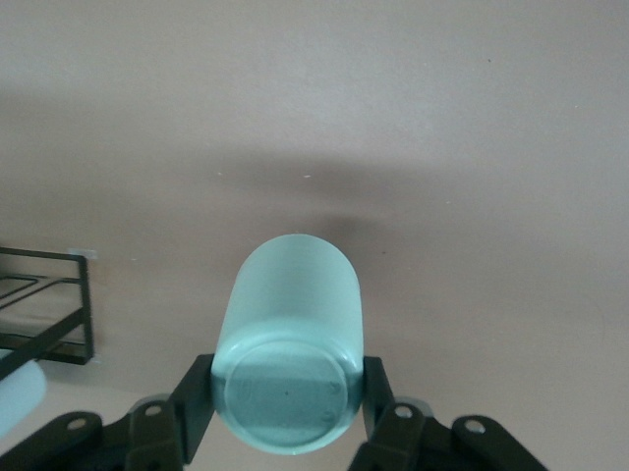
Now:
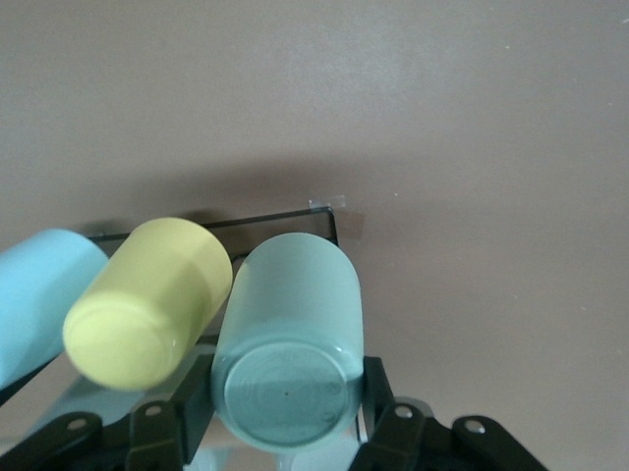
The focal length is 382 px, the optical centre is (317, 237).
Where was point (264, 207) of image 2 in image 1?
[35, 247]
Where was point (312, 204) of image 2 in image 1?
[71, 251]
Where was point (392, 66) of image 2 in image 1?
[134, 169]
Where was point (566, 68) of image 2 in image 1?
[264, 200]
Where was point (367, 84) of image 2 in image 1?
[115, 178]
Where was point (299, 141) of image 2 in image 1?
[63, 206]
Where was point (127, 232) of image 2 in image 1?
out of view
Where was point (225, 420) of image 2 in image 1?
moved
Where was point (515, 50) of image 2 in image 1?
[225, 179]
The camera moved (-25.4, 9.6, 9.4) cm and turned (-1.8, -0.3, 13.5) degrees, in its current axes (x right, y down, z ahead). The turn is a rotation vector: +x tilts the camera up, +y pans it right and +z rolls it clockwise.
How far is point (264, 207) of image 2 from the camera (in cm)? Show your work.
Same point in image 1: (35, 247)
Lens distortion: small
Without the rotation = (35, 247) rotated by (1.8, 0.3, -13.5) degrees = (48, 300)
Disparity in x = 48 - 264 = -216 px
Pixels from centre = 48 - 317 = -269 px
Depth = (focal length × move right - pixels from centre × move ahead) / disparity = (382 × (-25.4) - (-269) × 9.4) / (-216) = (-9702.8 - (-2528.6)) / (-216) = -7174.2 / (-216) = 33.2 cm
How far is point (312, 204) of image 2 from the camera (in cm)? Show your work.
Same point in image 1: (71, 251)
Lens distortion: small
Without the rotation = (71, 251) rotated by (1.8, 0.3, -13.5) degrees = (83, 296)
Disparity in x = 83 - 312 = -229 px
Pixels from centre = 83 - 317 = -234 px
Depth = (focal length × move right - pixels from centre × move ahead) / disparity = (382 × (-25.4) - (-234) × 9.4) / (-229) = (-9702.8 - (-2199.6)) / (-229) = -7503.2 / (-229) = 32.8 cm
